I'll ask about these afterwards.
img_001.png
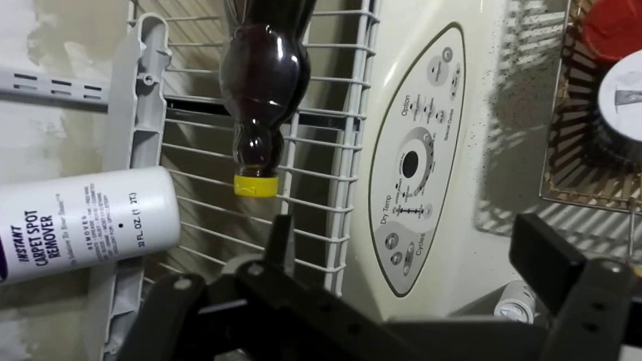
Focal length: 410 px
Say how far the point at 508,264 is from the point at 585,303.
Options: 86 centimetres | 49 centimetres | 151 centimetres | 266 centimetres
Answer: 49 centimetres
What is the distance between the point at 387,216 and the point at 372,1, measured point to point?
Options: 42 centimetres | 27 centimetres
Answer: 27 centimetres
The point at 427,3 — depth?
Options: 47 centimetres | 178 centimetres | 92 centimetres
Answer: 47 centimetres
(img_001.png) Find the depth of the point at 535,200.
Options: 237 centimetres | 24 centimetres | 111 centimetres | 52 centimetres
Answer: 52 centimetres
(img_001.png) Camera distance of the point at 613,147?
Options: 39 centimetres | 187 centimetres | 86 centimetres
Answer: 39 centimetres
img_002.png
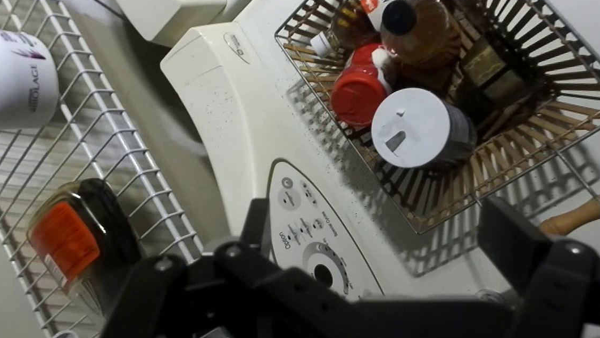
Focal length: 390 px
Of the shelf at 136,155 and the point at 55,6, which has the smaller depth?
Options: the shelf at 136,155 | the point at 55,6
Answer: the shelf at 136,155
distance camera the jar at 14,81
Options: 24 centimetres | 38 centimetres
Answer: 38 centimetres
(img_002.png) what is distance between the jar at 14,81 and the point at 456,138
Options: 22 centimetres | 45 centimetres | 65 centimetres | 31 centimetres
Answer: 45 centimetres
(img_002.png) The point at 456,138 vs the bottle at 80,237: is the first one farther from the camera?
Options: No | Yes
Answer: Yes
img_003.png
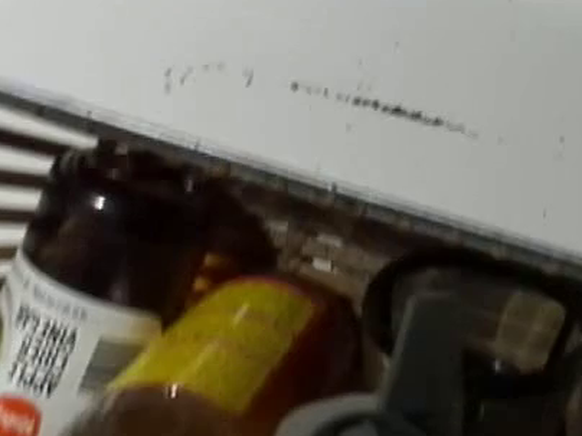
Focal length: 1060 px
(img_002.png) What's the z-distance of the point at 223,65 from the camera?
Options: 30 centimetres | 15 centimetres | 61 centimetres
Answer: 61 centimetres
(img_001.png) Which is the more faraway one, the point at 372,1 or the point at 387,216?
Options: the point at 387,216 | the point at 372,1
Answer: the point at 387,216
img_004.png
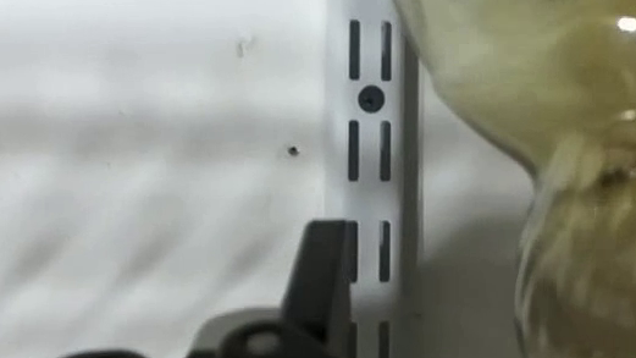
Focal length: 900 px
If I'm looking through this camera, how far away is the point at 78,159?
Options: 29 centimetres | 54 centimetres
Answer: 29 centimetres
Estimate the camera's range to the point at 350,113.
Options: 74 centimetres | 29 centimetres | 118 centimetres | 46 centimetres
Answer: 29 centimetres
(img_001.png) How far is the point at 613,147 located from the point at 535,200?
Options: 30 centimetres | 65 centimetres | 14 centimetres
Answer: 14 centimetres
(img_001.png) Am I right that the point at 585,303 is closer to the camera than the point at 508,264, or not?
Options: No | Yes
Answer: Yes
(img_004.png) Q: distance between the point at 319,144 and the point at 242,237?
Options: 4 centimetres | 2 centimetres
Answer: 4 centimetres
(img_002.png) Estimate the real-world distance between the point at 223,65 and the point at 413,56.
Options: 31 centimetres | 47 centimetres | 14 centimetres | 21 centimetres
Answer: 31 centimetres
